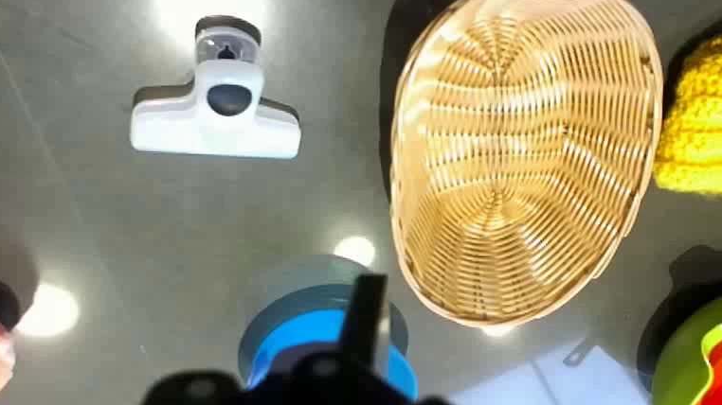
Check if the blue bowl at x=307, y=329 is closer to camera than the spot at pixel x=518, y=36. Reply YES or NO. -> NO
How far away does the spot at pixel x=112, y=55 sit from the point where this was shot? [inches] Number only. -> 14.8
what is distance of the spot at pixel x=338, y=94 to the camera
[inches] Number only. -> 15.9
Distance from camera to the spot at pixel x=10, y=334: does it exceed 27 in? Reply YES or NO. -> NO
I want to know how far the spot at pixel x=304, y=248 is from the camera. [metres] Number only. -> 0.454
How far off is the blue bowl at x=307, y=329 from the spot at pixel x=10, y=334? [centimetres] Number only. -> 17.6
